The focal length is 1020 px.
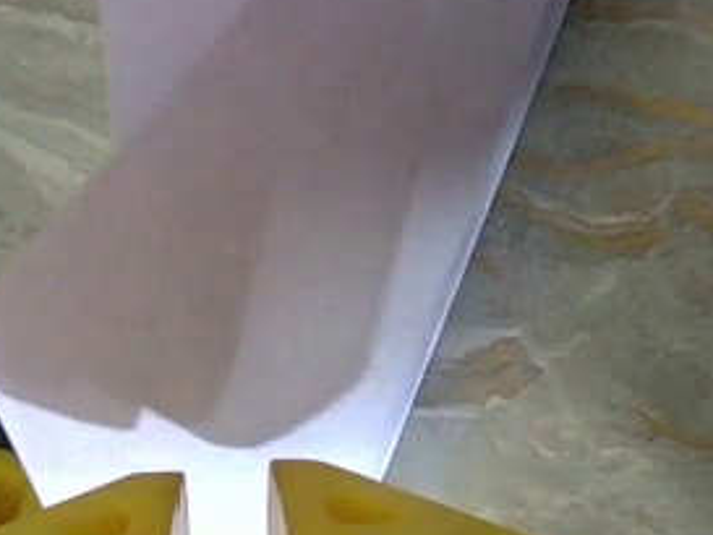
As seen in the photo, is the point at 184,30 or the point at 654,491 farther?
the point at 184,30

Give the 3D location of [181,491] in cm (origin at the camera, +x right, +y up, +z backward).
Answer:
(-1.5, -1.9, -8.9)

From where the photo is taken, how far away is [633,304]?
10.1cm

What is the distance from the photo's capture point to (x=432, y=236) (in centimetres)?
11.1

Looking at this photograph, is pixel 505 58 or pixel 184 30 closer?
pixel 505 58

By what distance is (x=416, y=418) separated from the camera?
12.2 cm

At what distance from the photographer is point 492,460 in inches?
4.59

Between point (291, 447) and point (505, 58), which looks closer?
point (505, 58)

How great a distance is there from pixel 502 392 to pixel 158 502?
4.3cm

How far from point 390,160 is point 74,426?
5.0cm

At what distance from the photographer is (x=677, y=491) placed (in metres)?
0.10

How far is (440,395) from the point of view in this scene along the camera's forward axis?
0.12 meters

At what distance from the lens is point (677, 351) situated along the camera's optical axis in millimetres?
100

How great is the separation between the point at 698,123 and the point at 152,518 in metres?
0.06

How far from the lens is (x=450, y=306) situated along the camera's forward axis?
11.5 cm

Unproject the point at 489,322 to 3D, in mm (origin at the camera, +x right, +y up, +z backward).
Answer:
(14, -5, -112)

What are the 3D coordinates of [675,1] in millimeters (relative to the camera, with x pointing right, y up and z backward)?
(27, 23, -90)

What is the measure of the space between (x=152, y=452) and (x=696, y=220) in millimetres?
66

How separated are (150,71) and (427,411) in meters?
0.06

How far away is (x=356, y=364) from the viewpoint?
119 millimetres
